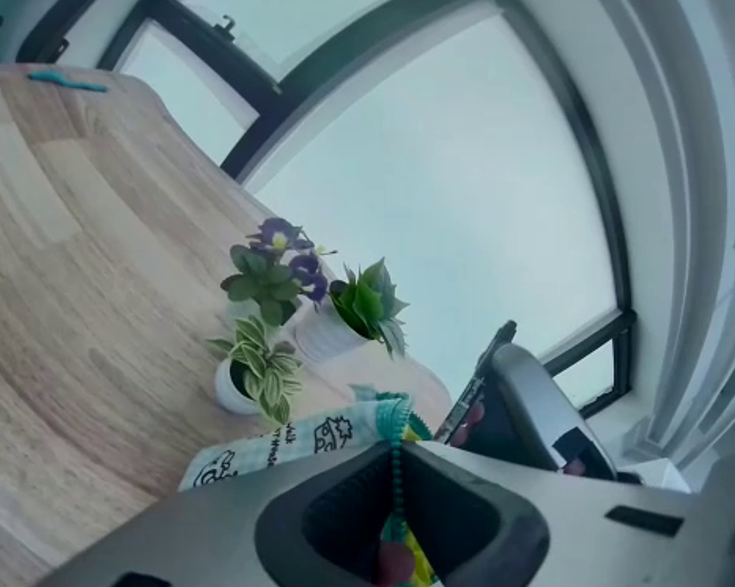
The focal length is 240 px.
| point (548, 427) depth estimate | 8.5 centimetres |
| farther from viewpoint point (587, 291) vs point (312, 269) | Point (587, 291) |
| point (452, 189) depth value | 81.2 centimetres |
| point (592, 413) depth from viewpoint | 126.3 centimetres |
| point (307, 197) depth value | 85.3 centimetres |
